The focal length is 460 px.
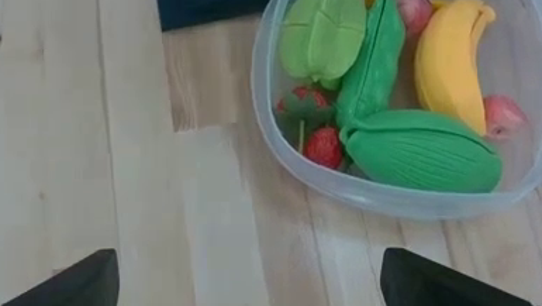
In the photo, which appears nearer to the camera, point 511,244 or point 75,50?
point 511,244

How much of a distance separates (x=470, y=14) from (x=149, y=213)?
0.23 metres

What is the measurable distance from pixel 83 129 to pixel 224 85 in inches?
4.02

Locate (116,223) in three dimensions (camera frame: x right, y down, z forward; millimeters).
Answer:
(-101, 45, 284)

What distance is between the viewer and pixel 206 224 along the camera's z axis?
0.29 metres

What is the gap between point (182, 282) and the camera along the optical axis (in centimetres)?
27.5

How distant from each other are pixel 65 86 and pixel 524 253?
0.32 metres

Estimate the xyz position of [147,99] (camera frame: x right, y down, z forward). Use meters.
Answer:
(-0.087, -0.037, 0.314)

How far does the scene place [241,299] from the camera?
27.4 centimetres

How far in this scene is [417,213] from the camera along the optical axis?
0.26 metres

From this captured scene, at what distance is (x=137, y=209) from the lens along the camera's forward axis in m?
0.29

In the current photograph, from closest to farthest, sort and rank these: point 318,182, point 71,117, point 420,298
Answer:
1. point 420,298
2. point 318,182
3. point 71,117

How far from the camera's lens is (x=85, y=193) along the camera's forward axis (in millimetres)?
289

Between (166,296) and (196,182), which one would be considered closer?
(166,296)

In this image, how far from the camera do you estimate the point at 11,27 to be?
1.074 ft

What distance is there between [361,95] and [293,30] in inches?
2.28

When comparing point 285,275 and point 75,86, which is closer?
point 285,275

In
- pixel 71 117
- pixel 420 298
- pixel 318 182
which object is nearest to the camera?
pixel 420 298

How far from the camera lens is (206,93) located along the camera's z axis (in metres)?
0.32

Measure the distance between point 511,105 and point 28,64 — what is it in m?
0.32

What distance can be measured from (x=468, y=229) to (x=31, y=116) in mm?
298

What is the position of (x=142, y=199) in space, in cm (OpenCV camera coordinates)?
(-8.4, 3.0, 29.0)

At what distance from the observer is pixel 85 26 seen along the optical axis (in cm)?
33.1
